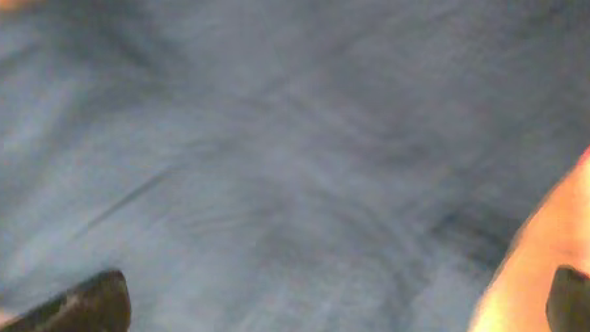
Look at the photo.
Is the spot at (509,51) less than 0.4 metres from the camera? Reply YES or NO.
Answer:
YES
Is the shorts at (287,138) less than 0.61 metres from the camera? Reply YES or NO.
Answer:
YES
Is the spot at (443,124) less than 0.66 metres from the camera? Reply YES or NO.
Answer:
YES
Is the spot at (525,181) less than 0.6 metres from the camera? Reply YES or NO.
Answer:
YES
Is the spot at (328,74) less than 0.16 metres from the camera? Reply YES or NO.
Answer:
NO
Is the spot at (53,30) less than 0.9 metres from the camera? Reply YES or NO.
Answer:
YES
